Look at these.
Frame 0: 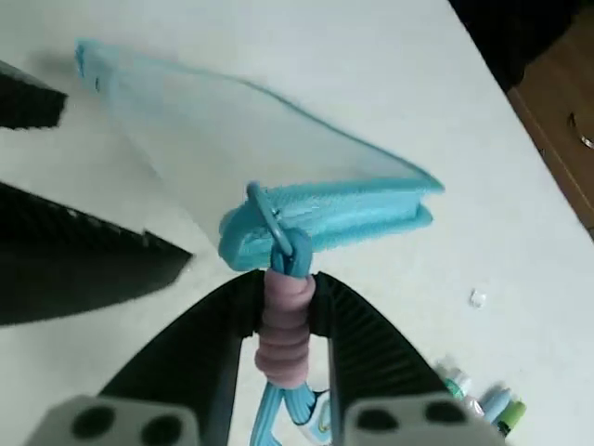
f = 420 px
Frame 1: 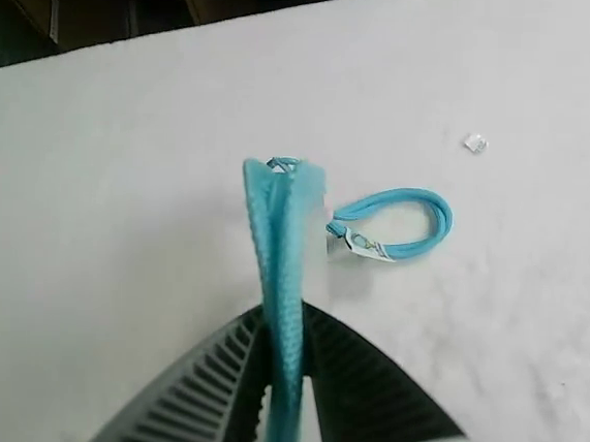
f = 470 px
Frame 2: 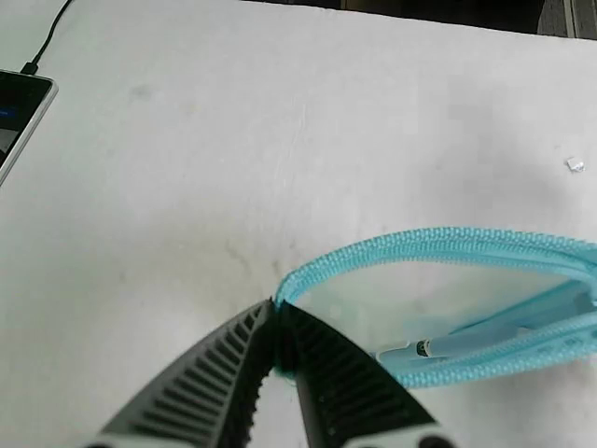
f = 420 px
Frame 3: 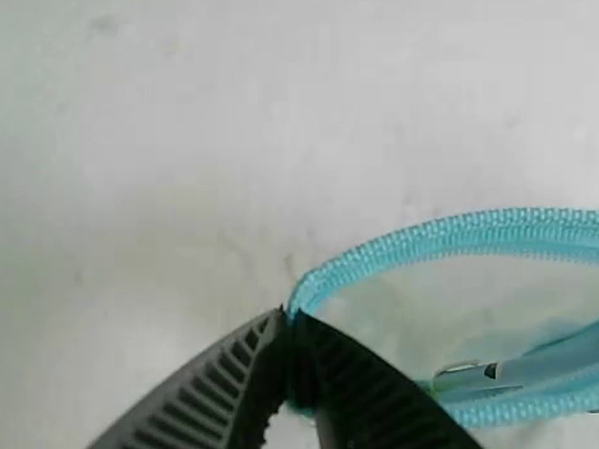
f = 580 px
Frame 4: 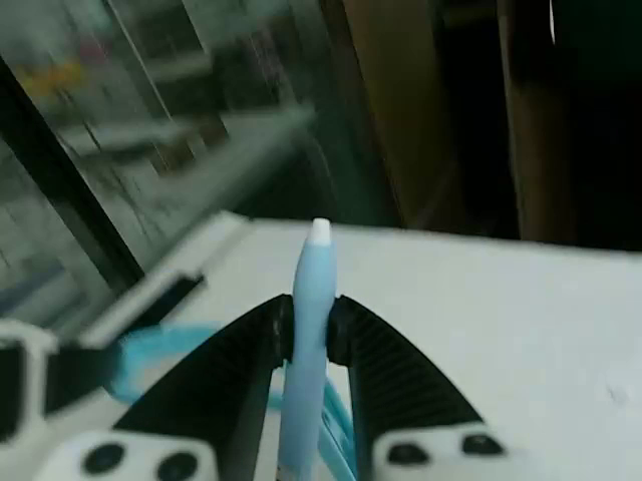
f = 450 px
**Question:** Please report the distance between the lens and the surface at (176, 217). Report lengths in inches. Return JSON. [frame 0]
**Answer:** {"value_in": 12.0}

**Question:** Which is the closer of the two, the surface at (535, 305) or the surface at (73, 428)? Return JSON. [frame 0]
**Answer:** {"value": "surface at (73, 428)"}

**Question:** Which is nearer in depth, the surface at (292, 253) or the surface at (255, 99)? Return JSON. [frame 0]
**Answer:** {"value": "surface at (292, 253)"}

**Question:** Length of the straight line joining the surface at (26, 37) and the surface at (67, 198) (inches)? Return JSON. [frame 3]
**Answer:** {"value_in": 3.6}

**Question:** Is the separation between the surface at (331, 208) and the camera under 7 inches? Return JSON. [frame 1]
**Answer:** {"value": false}

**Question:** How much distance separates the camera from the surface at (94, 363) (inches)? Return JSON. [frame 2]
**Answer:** {"value_in": 11.3}

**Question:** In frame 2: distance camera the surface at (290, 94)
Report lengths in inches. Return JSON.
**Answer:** {"value_in": 12.5}

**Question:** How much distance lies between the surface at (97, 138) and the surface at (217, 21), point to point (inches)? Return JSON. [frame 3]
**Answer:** {"value_in": 3.6}

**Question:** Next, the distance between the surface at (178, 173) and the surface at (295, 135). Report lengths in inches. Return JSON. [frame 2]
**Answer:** {"value_in": 3.5}

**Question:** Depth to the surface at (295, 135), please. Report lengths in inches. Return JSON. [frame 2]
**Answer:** {"value_in": 12.3}

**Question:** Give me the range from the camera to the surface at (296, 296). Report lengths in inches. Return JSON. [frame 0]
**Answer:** {"value_in": 4.9}

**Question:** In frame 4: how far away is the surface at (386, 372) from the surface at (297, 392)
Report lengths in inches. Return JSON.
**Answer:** {"value_in": 1.8}

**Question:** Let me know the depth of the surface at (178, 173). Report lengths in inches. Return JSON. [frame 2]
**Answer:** {"value_in": 12.1}

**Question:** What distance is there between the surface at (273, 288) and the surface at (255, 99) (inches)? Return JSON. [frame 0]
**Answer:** {"value_in": 9.9}

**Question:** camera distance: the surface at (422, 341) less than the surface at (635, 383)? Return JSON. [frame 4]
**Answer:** {"value": false}

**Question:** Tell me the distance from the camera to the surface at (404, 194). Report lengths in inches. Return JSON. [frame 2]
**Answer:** {"value_in": 12.1}

